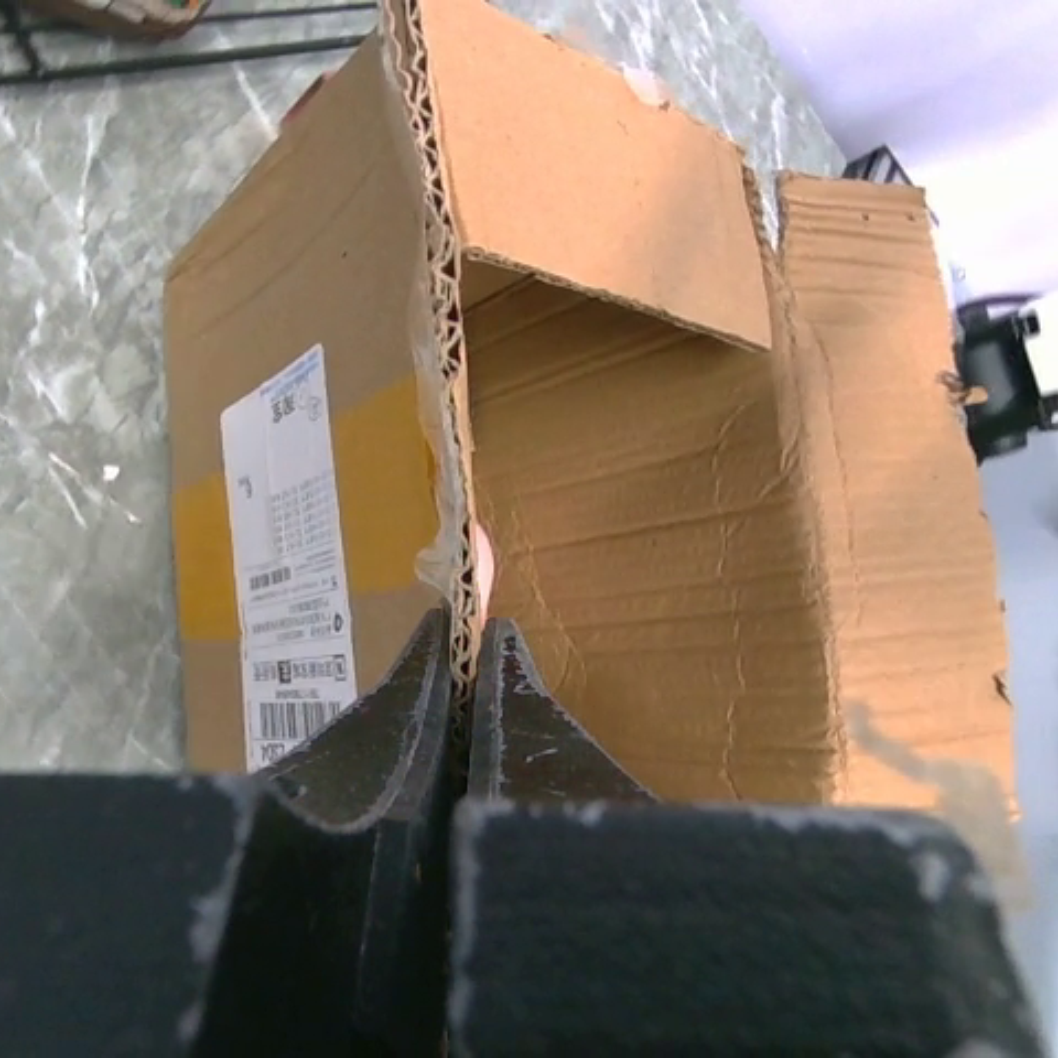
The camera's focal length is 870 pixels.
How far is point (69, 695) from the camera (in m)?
0.308
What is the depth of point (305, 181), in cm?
22.8
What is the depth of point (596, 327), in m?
0.318
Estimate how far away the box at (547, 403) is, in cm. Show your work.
Actual size ≈ 27.4 cm
Opposite edges: (173, 403), (951, 403)
Apparent size = 951 − 173 = 778 px
Distance = focal length × actual size / apparent size = 870 × 27.4 / 778 = 30.6 cm
